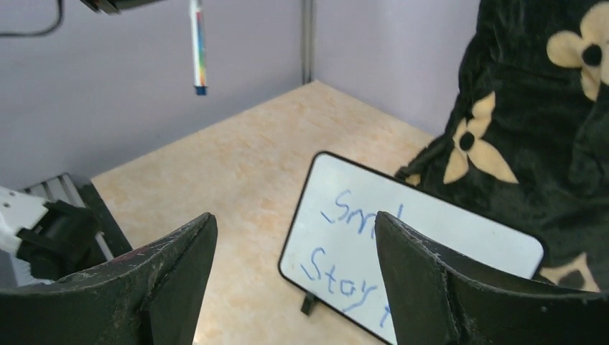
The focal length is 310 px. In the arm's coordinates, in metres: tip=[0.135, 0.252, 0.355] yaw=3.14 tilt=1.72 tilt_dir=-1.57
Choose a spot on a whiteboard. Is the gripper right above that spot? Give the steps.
Whiteboard: pixel (328, 261)
Going straight down, the gripper lands: below the picture
Offset right in the picture: about 0.046 m
Offset up in the picture: about 0.154 m
Picture right, in the arm's axes = (cos(yaw), sin(yaw)) = (cos(3.14), sin(3.14)) = (-1.000, 0.002)
Picture up, in the arm's axes = (-sin(yaw), cos(yaw)) = (-0.002, -1.000)
Move = offset right * picture right + offset up * picture up = 0.046 * (-1.000, 0.002) + 0.154 * (-0.002, -1.000) = (-0.046, -0.154) m
New position = tip + move = (0.135, 0.252) + (-0.046, -0.154) = (0.089, 0.098) m
Length of the move = sqrt((-0.046)^2 + (-0.154)^2) = 0.161 m
Lined up (within 0.02 m)? 0.161 >= 0.02, so no
